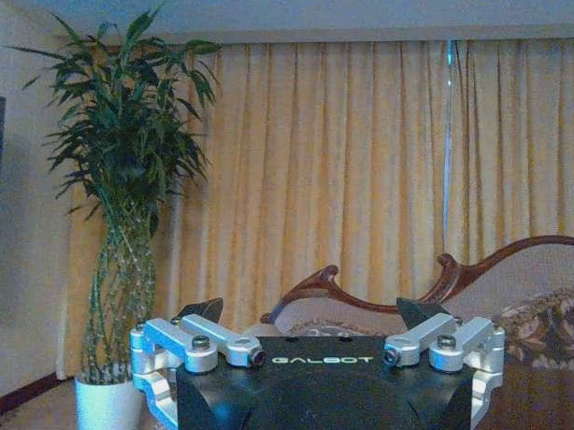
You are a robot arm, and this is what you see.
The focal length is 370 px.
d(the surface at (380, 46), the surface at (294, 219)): 1.28 m
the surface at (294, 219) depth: 2.39 m
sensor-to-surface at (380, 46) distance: 2.41 m
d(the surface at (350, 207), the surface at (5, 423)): 2.27 m
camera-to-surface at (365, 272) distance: 2.32 m
